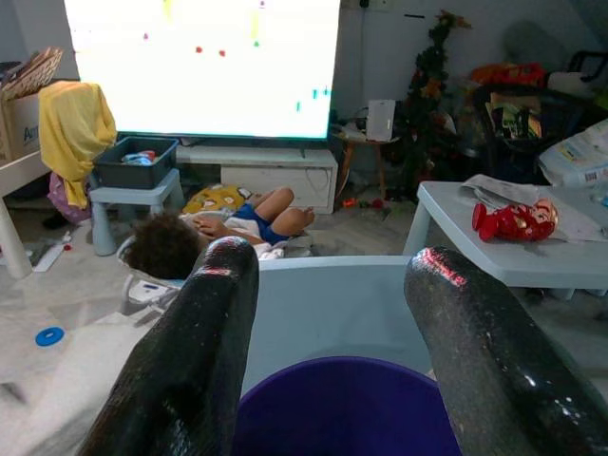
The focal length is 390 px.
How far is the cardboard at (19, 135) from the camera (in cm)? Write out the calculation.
True size ≈ 19.9 cm
Endpoints: (19, 98), (19, 157)
Size in the image = 157 - 98 = 59 px
Distance from the camera = focal length · true size / size in the image = 390 · 19.9 / 59 = 131.5 cm
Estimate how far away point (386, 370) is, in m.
0.399
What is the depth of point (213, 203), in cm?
163.0
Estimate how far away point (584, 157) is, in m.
1.446
